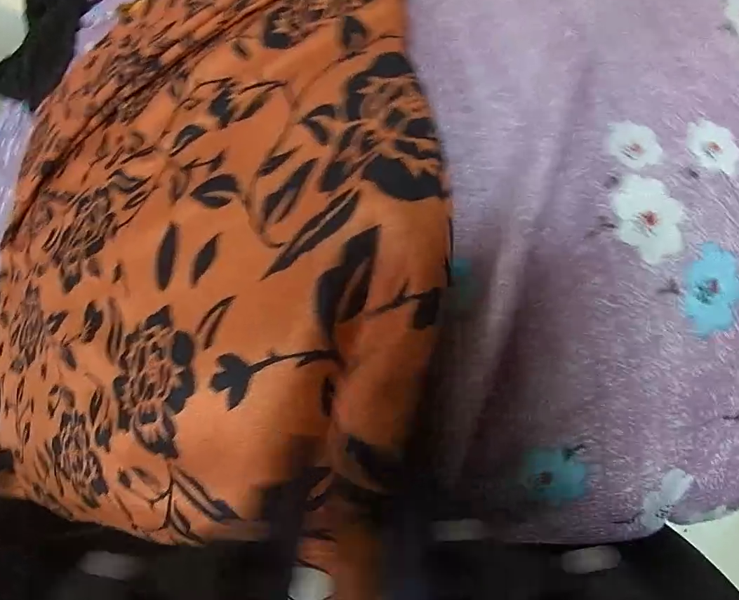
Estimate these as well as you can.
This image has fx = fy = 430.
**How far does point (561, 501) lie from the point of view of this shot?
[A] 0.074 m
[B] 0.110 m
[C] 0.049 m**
B

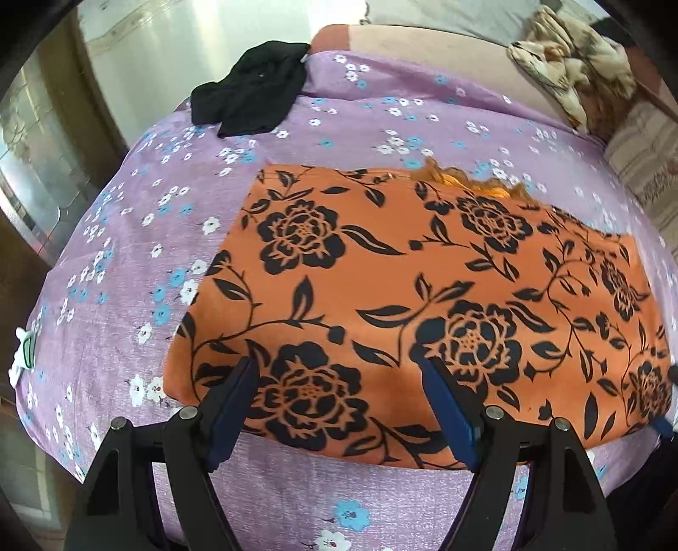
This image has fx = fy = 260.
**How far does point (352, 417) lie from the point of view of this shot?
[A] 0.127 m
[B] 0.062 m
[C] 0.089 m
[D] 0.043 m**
A

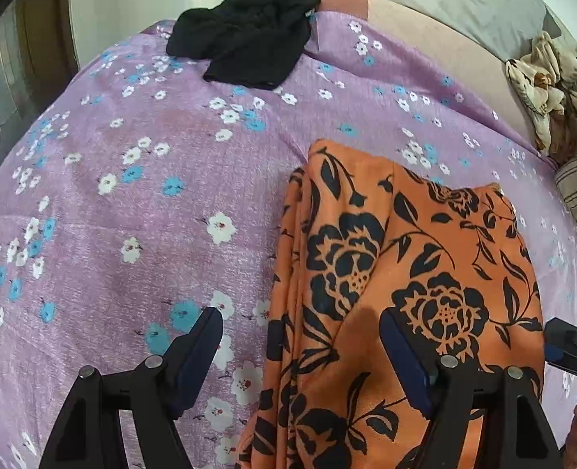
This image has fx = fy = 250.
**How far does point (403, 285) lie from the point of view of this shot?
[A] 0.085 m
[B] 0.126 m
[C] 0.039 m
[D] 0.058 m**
B

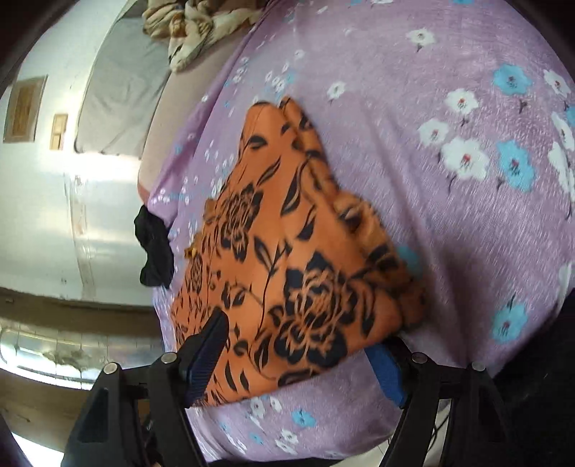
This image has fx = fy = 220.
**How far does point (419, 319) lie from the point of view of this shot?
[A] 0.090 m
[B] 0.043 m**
A

